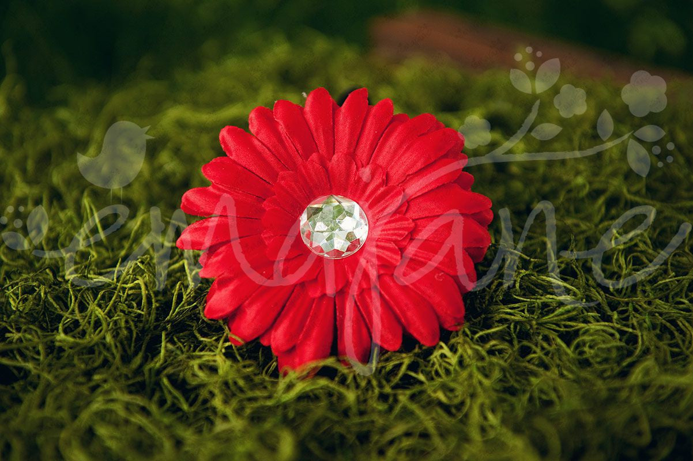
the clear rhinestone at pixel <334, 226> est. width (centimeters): 2.2
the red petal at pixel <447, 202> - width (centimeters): 0.9
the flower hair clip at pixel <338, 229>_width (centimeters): 10.3
